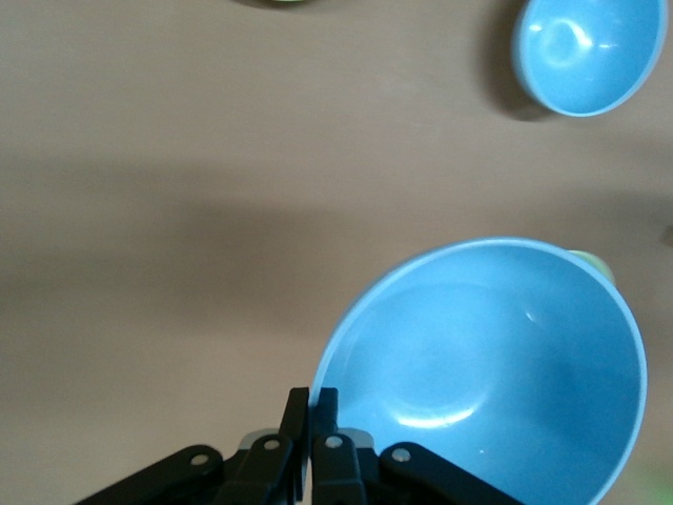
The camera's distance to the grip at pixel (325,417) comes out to 136 mm.
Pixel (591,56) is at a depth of 405 mm.
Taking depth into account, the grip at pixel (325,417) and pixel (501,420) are 93 mm apart.
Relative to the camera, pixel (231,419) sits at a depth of 504 mm.
